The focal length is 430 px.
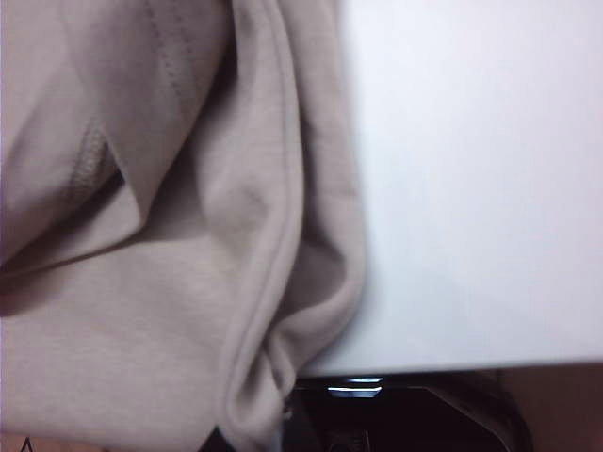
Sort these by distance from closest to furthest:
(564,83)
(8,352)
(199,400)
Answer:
1. (564,83)
2. (199,400)
3. (8,352)

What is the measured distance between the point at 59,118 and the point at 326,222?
81 mm

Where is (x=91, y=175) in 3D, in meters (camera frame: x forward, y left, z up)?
(0.125, 0.062, 0.014)

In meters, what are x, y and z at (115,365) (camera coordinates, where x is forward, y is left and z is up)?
(0.129, 0.058, -0.042)

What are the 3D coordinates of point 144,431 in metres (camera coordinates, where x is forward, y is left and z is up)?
(0.119, 0.045, -0.057)

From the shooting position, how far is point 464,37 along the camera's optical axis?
0.309ft

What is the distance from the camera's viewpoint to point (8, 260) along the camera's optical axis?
14.6 cm

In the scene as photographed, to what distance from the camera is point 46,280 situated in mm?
148

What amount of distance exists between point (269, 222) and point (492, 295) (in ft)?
0.169

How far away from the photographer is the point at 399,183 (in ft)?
0.332

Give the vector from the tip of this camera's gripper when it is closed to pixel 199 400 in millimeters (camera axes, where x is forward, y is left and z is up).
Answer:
(20, 20, -10)

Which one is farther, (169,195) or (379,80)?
(169,195)

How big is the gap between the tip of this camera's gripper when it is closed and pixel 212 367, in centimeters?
2.6

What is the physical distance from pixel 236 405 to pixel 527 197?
0.073 metres

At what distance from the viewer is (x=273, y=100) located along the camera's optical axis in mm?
101

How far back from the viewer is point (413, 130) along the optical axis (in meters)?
0.100

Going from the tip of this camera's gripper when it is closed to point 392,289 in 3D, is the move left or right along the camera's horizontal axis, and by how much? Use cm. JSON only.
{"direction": "right", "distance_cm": 2.9}

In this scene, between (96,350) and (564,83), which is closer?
(564,83)

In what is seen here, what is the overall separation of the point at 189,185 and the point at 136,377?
58 mm

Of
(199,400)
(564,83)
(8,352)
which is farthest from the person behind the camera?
(8,352)

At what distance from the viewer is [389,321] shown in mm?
103

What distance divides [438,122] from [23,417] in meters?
0.154

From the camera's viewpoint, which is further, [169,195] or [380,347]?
[169,195]

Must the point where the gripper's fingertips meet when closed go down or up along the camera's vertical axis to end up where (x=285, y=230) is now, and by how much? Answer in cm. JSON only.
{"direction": "up", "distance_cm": 3.6}

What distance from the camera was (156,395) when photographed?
0.120m

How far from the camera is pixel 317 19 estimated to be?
0.344 ft
